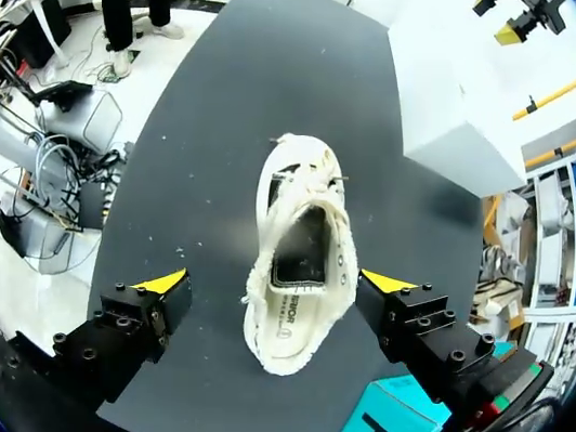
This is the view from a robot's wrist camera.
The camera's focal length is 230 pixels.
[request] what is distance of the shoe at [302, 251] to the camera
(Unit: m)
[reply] 0.202 metres
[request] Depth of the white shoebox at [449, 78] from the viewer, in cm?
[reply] 22.8 centimetres
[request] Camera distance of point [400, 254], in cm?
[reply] 31.1 centimetres
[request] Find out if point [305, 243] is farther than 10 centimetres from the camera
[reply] yes
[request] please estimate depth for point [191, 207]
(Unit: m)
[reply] 0.242 metres
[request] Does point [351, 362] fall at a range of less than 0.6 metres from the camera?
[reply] yes
